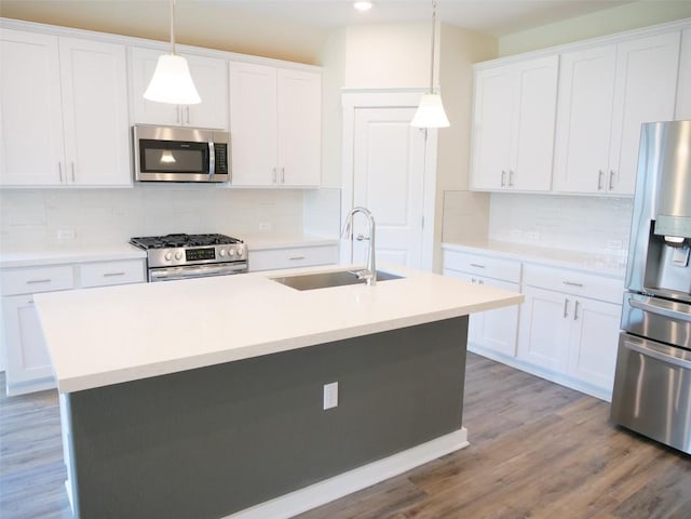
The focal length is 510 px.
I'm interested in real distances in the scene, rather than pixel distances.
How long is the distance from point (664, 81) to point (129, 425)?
3.67m

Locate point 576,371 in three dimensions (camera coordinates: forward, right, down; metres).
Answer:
(3.65, 1.66, 0.80)

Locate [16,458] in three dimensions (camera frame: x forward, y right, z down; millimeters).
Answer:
(2684, -1739, 1054)

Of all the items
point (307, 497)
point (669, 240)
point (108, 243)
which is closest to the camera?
point (307, 497)

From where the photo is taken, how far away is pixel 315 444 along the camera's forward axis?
2.36 metres

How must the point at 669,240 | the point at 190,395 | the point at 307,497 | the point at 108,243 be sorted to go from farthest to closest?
the point at 108,243, the point at 669,240, the point at 307,497, the point at 190,395

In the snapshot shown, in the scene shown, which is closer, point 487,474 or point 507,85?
point 487,474

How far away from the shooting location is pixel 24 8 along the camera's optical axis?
11.6ft

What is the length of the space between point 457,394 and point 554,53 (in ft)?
9.08

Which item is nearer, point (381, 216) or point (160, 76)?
point (160, 76)

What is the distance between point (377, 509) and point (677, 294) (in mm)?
2026

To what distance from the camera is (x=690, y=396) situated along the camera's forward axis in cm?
277

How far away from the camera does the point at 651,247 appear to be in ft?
9.59

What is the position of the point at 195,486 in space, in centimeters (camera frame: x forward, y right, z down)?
(203, -60, 90)

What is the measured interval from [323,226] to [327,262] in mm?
383

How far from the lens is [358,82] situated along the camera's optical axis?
4410 millimetres

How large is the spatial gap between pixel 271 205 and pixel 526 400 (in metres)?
2.86

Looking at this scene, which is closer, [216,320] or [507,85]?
[216,320]

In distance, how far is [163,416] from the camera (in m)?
1.92

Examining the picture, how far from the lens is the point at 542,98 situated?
159 inches

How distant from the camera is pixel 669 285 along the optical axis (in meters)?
2.90

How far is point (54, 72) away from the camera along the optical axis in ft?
11.3

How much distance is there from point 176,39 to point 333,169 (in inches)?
66.0
